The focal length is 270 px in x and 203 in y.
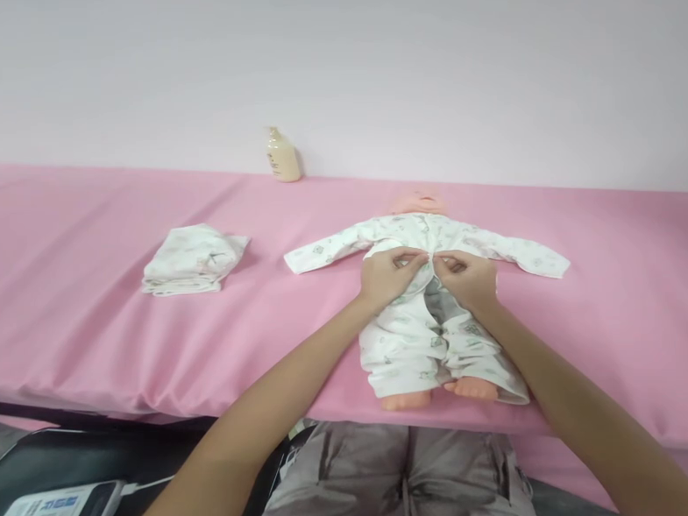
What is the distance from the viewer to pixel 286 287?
17.92 inches

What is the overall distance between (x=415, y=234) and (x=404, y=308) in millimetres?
160

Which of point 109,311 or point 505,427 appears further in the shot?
point 109,311

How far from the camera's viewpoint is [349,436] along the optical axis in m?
0.41

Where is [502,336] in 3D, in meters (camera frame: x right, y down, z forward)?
(0.179, 0.117, 0.279)

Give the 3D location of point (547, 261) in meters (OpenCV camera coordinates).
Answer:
(0.354, 0.006, 0.426)

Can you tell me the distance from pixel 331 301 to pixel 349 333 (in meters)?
0.13

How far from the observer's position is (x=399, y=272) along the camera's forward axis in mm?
331

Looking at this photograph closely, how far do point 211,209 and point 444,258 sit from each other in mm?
603

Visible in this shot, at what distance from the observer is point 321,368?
28.3 cm

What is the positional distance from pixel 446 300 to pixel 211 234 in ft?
1.43

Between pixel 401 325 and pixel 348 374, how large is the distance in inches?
3.65

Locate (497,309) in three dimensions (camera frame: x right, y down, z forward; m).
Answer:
(0.178, 0.078, 0.290)

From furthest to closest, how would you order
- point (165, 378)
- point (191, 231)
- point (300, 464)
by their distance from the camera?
point (191, 231) → point (300, 464) → point (165, 378)

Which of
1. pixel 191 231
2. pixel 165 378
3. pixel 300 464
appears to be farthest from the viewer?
pixel 191 231

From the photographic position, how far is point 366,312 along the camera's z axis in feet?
1.02

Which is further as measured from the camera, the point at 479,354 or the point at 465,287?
the point at 465,287

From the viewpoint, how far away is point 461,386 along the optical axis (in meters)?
0.24

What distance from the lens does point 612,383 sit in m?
0.26

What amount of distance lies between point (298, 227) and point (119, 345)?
394 millimetres

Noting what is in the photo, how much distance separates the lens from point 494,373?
0.25 metres

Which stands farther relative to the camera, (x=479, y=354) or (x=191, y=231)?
(x=191, y=231)

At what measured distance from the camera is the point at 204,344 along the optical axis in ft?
1.22
